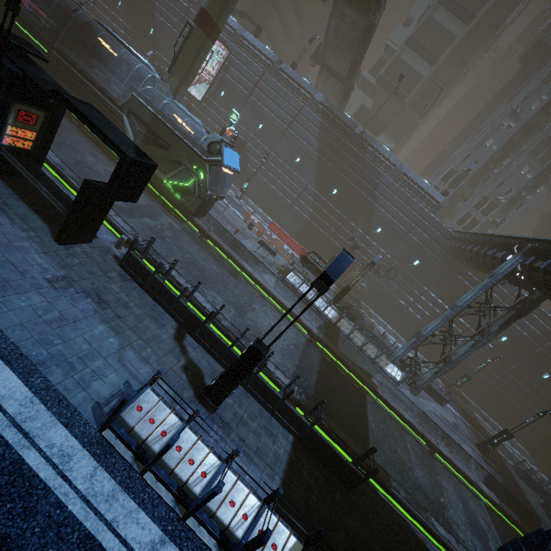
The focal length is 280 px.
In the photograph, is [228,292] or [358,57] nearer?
[228,292]

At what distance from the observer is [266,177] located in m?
33.2

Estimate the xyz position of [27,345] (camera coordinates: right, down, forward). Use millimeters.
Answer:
(-5331, 1511, 5934)

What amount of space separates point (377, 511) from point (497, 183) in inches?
1782

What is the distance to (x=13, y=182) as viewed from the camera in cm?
932

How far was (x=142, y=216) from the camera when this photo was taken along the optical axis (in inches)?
619

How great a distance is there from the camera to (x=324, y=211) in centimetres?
3216

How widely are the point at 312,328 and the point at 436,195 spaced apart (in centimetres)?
2225

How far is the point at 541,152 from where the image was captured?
36875 millimetres

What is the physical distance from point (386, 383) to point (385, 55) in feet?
167

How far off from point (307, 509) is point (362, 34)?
1459 inches

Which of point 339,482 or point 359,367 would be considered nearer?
point 339,482

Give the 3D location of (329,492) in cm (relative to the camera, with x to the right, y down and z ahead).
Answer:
(163, 655, 833)

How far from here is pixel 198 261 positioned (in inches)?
634

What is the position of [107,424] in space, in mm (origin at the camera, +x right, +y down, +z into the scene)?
(-3358, 2963, 5496)

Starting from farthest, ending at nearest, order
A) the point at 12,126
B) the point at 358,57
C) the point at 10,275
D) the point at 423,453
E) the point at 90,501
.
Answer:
the point at 358,57 > the point at 423,453 > the point at 12,126 > the point at 10,275 > the point at 90,501

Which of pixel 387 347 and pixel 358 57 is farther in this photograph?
pixel 358 57

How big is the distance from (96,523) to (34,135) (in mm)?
11162

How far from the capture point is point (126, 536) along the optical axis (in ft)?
15.5

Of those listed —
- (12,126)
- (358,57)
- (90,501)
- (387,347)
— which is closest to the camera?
(90,501)

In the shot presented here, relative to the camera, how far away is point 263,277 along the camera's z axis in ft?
64.5

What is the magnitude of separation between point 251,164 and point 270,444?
103 feet

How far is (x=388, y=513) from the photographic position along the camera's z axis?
30.5 feet
